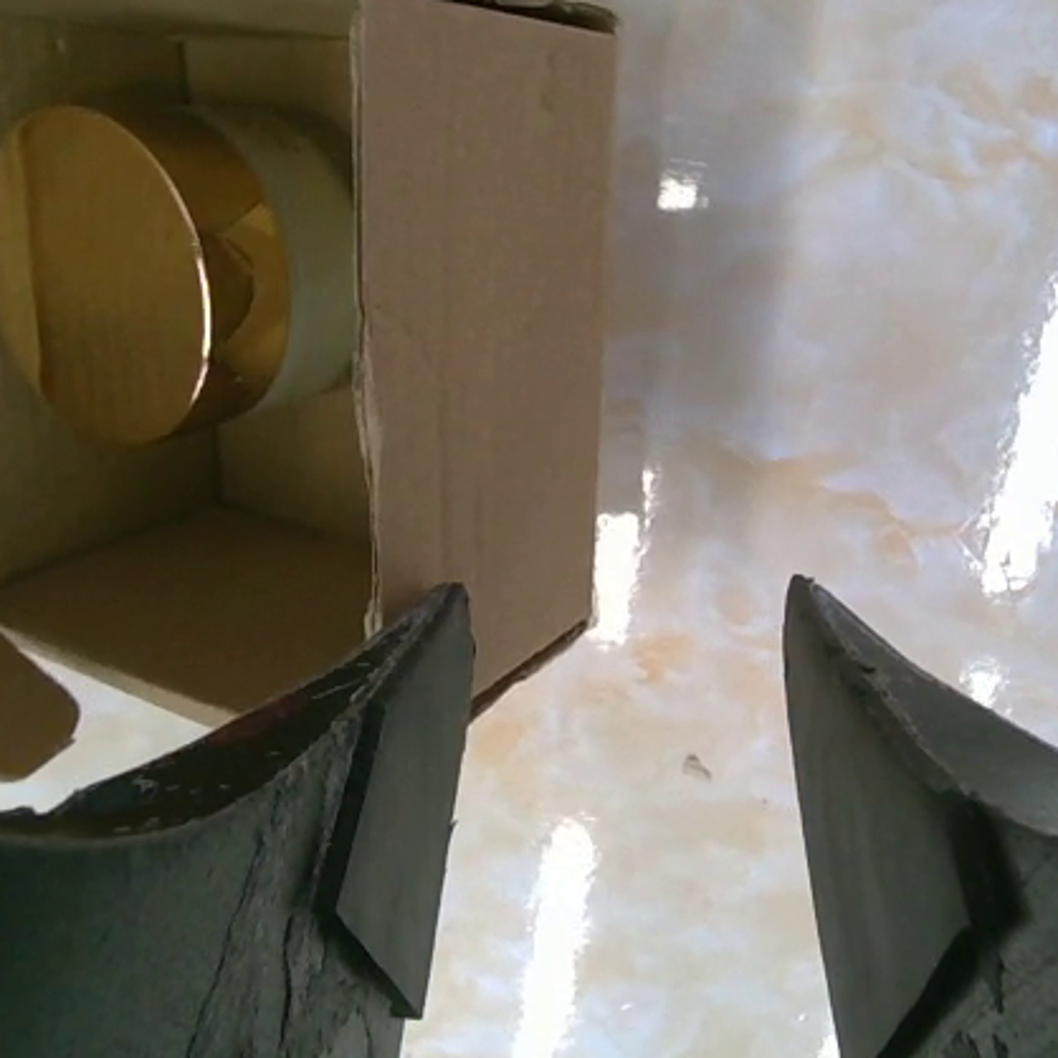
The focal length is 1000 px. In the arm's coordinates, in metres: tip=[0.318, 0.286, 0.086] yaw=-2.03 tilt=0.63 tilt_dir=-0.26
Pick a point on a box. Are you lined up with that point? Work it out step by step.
Box: pixel (196, 573)
Going straight down, the gripper lands at: (681, 482)
Offset right in the picture ~ -0.091 m
Offset up in the picture ~ -0.013 m
Picture right, in the arm's axes = (cos(yaw), sin(yaw)) = (cos(-2.03), sin(-2.03)) = (-0.443, -0.896)
Picture up, in the arm's axes = (-sin(yaw), cos(yaw)) = (0.896, -0.443)
Move = offset right * picture right + offset up * picture up = -0.091 * (-0.443, -0.896) + (-0.013) * (0.896, -0.443) = (0.029, 0.087) m
Target = tip + move = (0.318, 0.286) + (0.029, 0.087) = (0.347, 0.373) m
Length of the move = sqrt(0.029**2 + 0.087**2) = 0.092 m
Lined up (within 0.02 m)? 0.092 >= 0.02, so no
